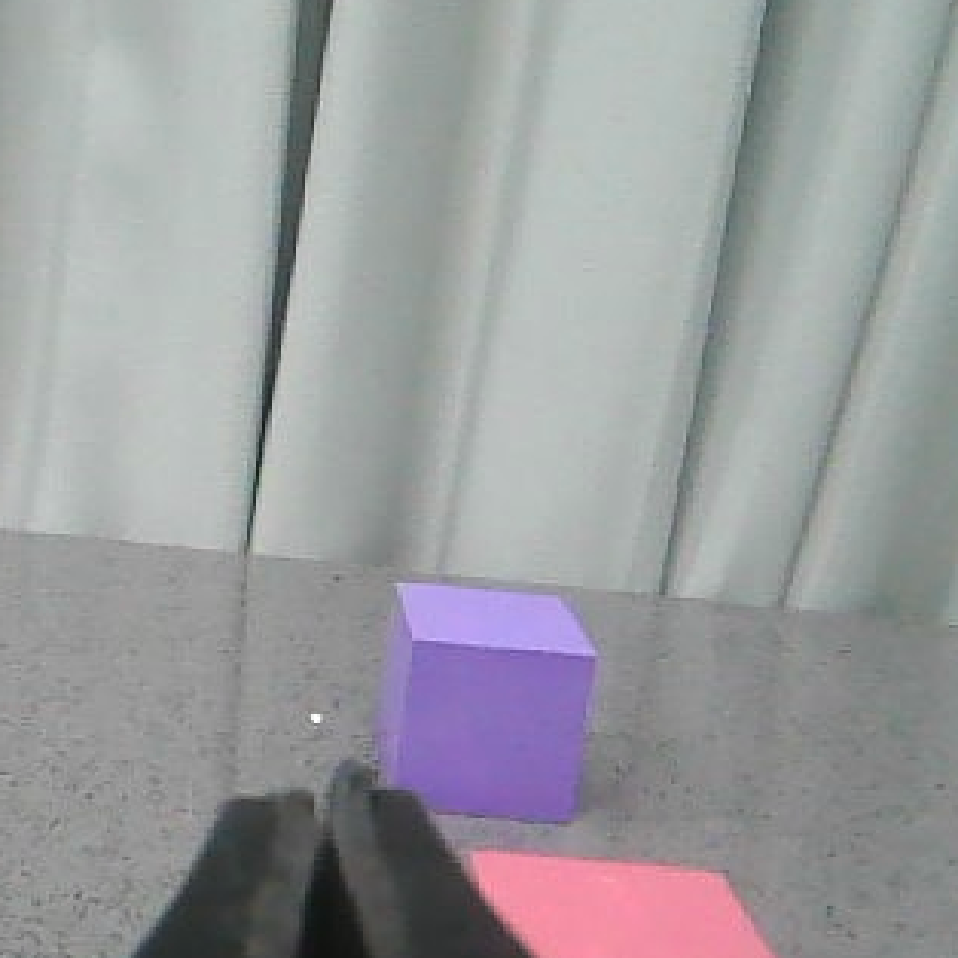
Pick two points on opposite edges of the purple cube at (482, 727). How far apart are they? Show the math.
Physical size ≈ 7.7 cm
Edge pixels: (473, 814), (498, 593)
Apparent size = √((498 − 473)² + (814 − 593)²) = 222 px
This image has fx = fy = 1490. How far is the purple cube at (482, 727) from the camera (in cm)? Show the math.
Distance from the camera = focal length × physical size ÷ apparent size = 1490 × 7.7 ÷ 222 = 51.7 cm
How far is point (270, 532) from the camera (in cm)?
74.7
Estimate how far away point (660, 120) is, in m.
0.69
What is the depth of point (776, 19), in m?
0.69
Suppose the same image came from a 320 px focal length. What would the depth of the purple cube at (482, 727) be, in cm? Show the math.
Distance from the camera = focal length × physical size ÷ apparent size = 320 × 7.7 ÷ 222 = 11.1 cm
